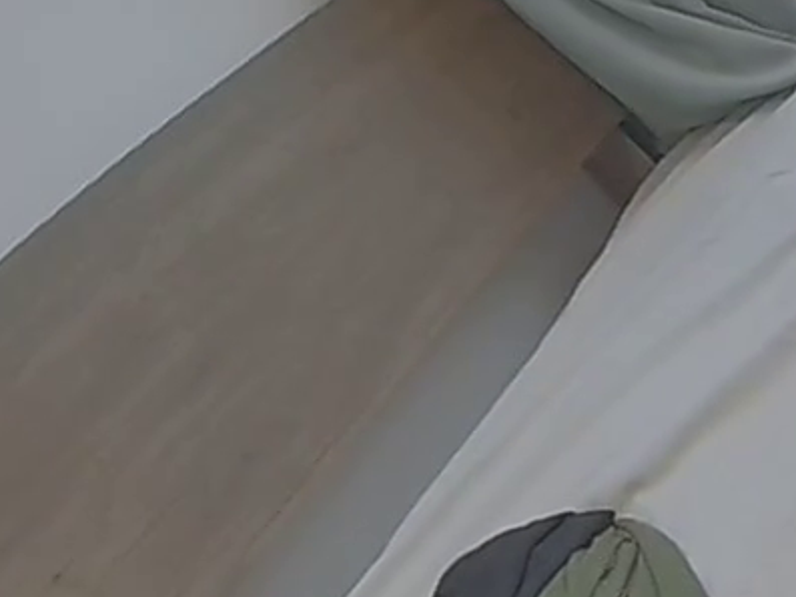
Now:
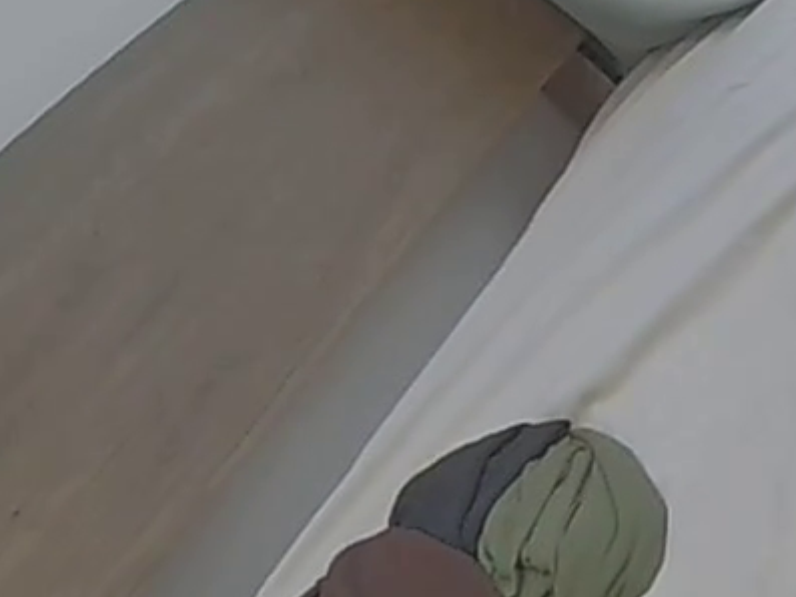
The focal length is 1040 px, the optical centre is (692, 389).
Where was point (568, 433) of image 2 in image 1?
[613, 524]
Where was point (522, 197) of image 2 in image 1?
[561, 273]
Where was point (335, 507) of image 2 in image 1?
[372, 585]
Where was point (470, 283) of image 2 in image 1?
[509, 358]
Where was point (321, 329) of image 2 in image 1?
[362, 402]
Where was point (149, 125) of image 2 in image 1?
[197, 195]
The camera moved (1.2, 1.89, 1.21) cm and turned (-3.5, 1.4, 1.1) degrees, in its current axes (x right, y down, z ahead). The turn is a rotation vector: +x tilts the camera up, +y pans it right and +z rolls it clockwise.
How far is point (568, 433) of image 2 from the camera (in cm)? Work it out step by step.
In image 1: (613, 524)
Lens distortion: small
Without the rotation = (613, 524) rotated by (3.5, -1.4, -1.1) degrees = (590, 462)
Parallax in y = 462 - 433 = 29 px
Pixels from centre = 462 - 389 = 73 px
Depth = (focal length × move down - pixels from centre × move ahead) / parallax = (1040 × 1.89 - 73 × 1.21) / 29 = (1965.6 - 88.33) / 29 = 1877.27 / 29 = 64.7 cm
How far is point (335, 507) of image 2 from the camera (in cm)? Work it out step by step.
In image 1: (372, 585)
Lens distortion: too large to triangulate
Depth by eye ≈ 92.5 cm
